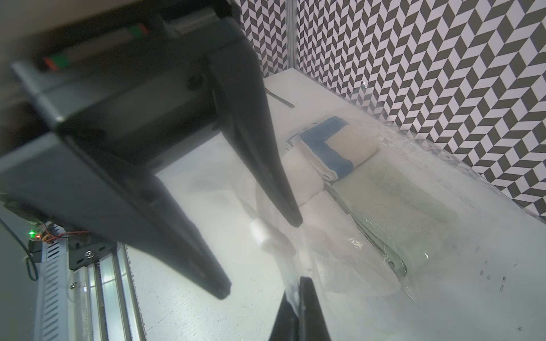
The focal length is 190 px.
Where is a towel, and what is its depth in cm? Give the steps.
Pixel: (334, 145)
Opposite edges: (313, 125), (356, 166)
Span in the image = √((356 − 313)² + (166 − 125)²) = 59 px
Real span ≈ 16.9 cm
Distance from the camera = focal length × real span / span in the image = 190 × 16.9 / 59 = 54.4 cm
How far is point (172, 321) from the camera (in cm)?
29.3
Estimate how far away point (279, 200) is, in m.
0.108
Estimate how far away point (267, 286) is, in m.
0.324
